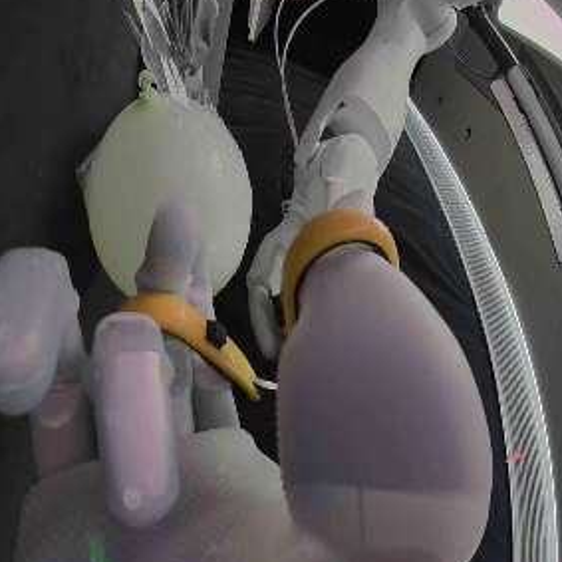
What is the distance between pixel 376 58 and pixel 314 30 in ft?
7.977

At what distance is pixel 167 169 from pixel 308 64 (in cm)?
266.3

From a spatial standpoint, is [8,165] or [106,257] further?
[106,257]

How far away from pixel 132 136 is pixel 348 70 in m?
0.266

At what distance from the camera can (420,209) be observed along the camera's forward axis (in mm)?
1659

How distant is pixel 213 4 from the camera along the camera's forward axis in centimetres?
36.0

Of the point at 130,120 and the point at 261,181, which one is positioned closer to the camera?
the point at 130,120

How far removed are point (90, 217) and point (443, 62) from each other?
9.347 ft

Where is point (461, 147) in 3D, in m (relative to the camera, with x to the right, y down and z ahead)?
(1.366, -0.797, 1.701)

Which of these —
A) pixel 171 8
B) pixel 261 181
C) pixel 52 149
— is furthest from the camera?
pixel 261 181

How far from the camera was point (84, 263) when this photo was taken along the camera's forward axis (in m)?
0.223

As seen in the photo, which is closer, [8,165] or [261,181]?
[8,165]

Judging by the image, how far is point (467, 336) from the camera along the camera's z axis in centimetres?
128.0

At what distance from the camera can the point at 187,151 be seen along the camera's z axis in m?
0.174

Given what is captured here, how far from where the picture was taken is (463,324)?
1.309 meters

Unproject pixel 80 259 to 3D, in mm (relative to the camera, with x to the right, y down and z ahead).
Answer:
(-195, -20, 214)

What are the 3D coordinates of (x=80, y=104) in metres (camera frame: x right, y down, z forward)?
(-0.159, -0.122, 0.162)

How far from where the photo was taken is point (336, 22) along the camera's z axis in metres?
2.041

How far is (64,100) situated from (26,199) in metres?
0.069

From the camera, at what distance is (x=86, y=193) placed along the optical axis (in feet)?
0.604

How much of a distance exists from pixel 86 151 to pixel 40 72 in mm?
82

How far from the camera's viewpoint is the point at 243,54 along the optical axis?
193.1 cm

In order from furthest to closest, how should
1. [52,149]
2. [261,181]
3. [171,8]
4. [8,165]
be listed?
[261,181]
[171,8]
[52,149]
[8,165]
